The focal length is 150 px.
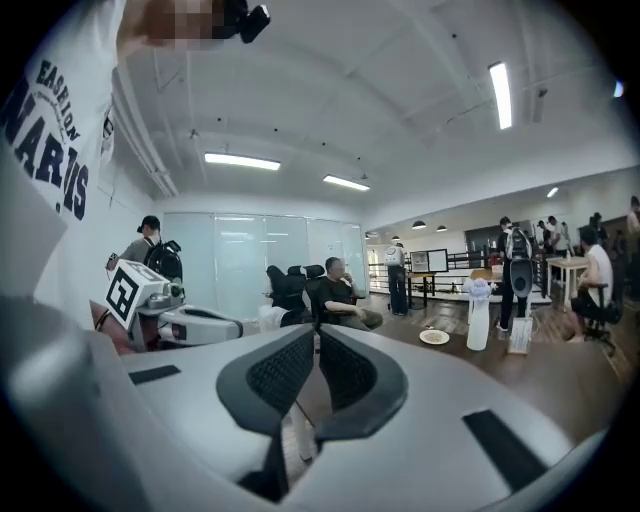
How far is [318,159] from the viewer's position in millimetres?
3265

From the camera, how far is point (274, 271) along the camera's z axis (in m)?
2.433

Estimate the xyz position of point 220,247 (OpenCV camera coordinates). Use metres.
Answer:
(-2.023, -0.115, 2.877)

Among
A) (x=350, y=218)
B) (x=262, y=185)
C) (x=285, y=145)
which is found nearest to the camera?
(x=285, y=145)

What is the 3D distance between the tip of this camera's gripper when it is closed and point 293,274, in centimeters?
275.9

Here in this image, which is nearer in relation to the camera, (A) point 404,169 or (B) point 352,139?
(B) point 352,139

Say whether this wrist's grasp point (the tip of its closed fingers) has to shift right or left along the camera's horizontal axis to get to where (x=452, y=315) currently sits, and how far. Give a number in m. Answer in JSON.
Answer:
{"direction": "right", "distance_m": 2.509}

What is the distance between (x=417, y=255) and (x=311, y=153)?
323.4cm

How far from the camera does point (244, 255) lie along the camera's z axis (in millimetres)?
3114

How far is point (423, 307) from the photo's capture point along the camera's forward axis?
2877 millimetres

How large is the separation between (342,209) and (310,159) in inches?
72.87

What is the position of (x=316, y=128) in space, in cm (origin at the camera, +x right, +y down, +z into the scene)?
(-0.3, -248.6, 252.1)

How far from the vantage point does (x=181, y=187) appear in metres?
2.466

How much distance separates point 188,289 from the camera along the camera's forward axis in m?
2.468

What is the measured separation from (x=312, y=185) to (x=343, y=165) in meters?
1.020

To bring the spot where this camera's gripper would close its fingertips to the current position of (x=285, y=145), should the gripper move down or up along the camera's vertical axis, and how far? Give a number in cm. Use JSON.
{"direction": "up", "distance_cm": 225.5}

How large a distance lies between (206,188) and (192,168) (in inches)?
24.04

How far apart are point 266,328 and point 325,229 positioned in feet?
9.679

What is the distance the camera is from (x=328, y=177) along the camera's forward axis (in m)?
2.843

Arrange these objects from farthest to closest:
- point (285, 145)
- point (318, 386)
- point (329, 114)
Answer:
point (285, 145) → point (329, 114) → point (318, 386)

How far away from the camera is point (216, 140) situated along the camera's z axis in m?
2.212

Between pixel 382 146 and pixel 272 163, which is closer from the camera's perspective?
pixel 272 163

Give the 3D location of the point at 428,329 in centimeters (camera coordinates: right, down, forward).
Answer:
(65.6, 45.0, 71.4)

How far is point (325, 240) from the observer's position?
13.693 feet

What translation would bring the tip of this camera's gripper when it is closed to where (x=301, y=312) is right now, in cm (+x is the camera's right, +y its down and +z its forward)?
(-25.8, 98.9, 243.1)

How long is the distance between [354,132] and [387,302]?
13.527ft

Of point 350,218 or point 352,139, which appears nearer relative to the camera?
point 352,139
